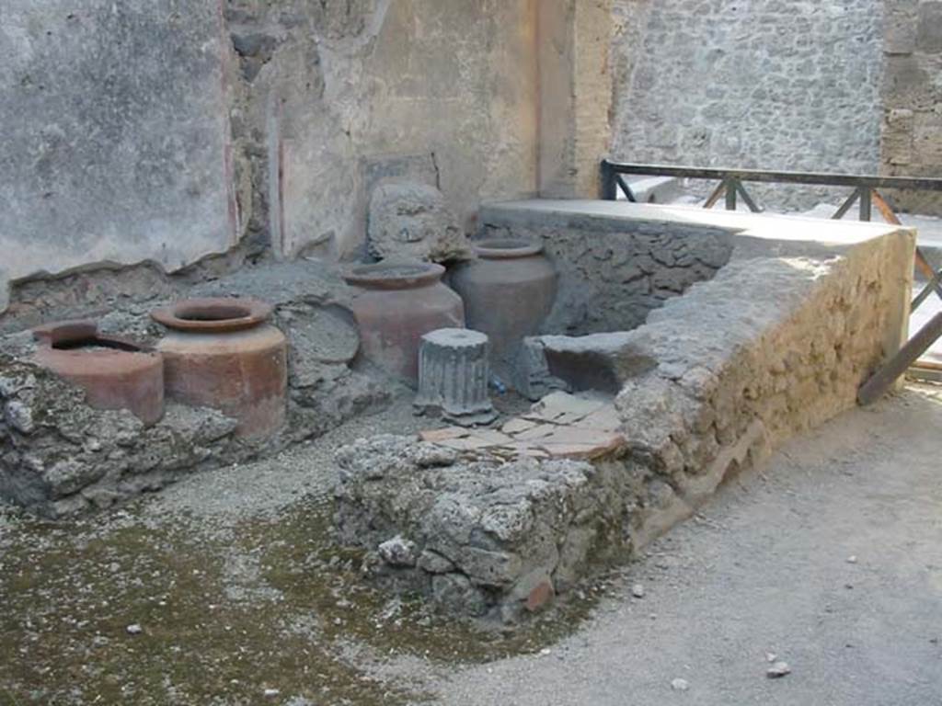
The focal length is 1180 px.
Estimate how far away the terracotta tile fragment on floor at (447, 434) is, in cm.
420.7
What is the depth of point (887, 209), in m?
7.08
